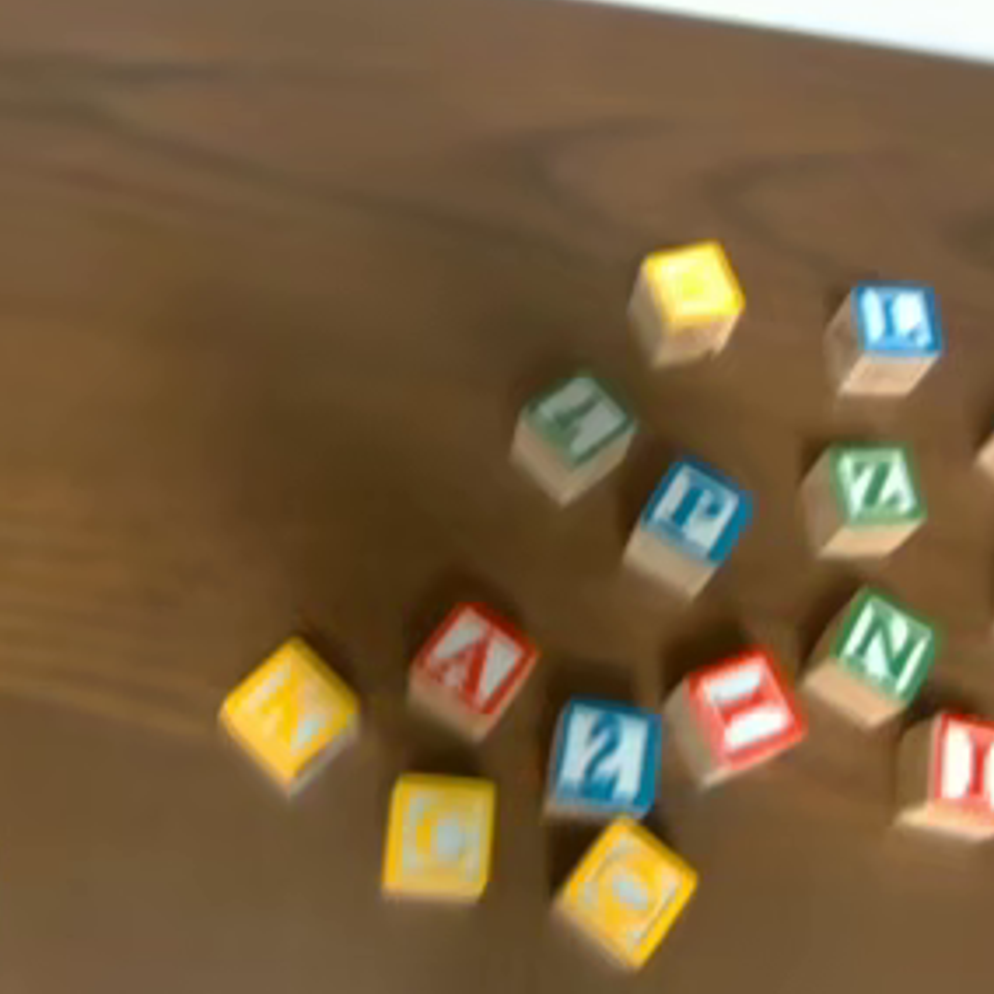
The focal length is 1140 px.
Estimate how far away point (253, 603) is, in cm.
38.4
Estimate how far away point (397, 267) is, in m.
0.449
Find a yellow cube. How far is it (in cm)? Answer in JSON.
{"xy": [439, 803], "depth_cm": 33.3}
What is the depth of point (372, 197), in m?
0.462
